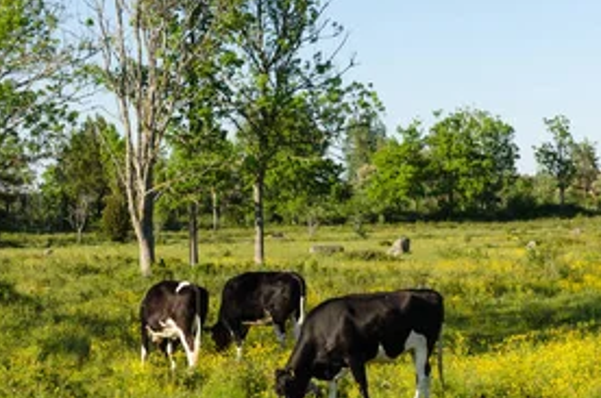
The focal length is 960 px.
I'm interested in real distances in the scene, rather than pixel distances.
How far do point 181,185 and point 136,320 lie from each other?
1211 cm

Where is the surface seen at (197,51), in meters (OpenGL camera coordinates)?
(-3.84, 5.51, -35.38)

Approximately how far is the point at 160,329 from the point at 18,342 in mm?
3689

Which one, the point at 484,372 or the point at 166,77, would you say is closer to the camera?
the point at 484,372

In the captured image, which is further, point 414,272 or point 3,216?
point 3,216

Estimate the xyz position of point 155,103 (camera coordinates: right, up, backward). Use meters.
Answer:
(-5.31, 3.53, -35.17)

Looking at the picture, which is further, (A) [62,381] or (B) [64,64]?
(B) [64,64]

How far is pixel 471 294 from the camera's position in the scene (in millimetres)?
29698

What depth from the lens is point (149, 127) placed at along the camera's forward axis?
3502 cm

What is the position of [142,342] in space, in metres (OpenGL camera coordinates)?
(-3.23, -2.92, -19.99)

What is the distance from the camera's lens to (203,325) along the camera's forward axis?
2108cm

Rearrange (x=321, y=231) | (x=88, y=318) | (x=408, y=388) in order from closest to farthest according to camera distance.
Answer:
(x=408, y=388) → (x=88, y=318) → (x=321, y=231)

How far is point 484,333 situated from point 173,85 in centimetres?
1747

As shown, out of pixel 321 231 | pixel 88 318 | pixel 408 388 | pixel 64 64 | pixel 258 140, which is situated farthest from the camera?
pixel 321 231

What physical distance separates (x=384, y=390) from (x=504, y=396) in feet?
6.91

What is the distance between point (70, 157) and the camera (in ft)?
252

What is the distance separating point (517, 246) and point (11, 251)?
2858cm

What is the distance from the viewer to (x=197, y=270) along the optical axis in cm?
3337

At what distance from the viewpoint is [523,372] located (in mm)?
16395

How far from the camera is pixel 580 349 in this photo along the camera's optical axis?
18295mm

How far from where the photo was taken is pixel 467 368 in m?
17.4

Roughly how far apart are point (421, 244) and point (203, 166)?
876 inches

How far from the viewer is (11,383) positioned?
53.5ft
